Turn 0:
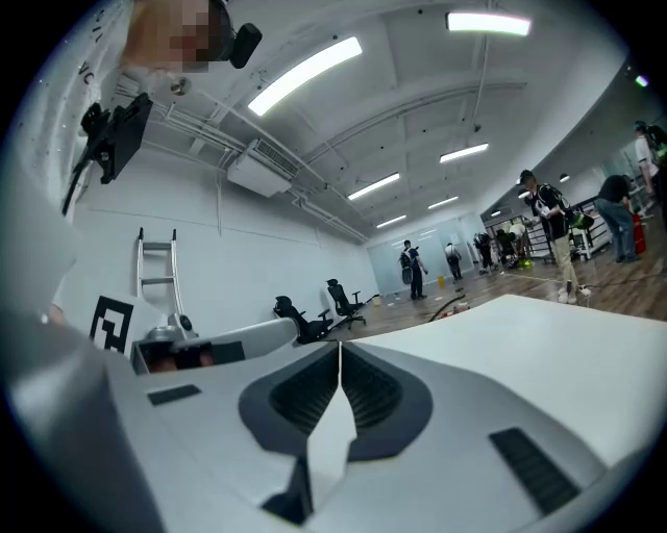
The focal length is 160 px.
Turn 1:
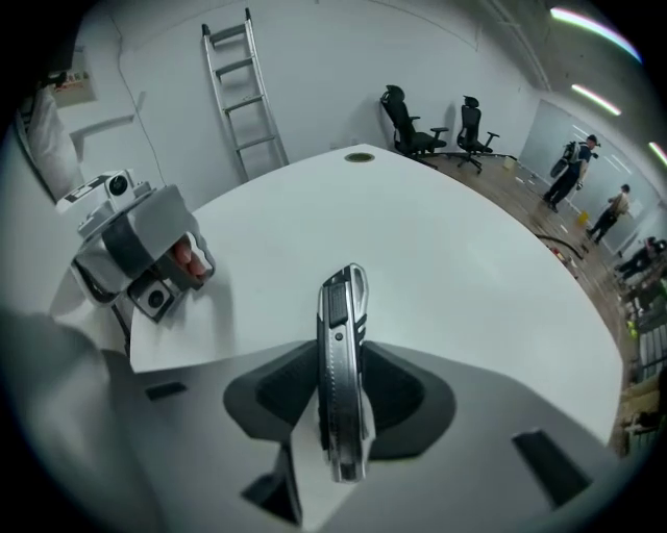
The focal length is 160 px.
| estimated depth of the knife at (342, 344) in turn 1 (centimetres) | 10 |
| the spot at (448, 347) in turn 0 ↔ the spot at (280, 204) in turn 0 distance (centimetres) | 380 |
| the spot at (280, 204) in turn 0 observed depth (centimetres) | 338 |
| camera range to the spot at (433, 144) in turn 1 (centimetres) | 149 |
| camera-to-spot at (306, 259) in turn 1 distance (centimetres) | 19 |
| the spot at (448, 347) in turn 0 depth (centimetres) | 33 |
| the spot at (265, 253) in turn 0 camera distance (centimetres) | 262 |
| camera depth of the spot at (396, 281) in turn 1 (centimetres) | 16 |
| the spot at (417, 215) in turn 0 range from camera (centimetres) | 624 |
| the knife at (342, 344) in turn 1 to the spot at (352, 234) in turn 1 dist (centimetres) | 14 |
